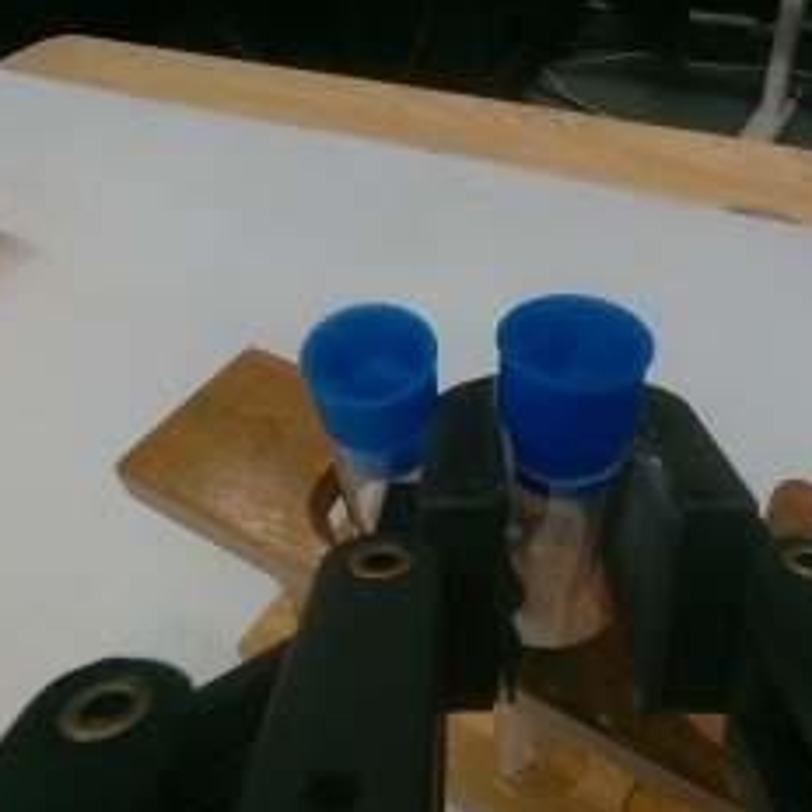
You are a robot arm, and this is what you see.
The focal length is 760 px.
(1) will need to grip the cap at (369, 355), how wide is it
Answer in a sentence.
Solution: It measures about 1.2 cm.
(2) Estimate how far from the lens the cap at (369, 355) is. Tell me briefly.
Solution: Estimated at 7.9 cm.
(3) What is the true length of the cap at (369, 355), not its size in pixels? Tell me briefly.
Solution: 1.8 cm.
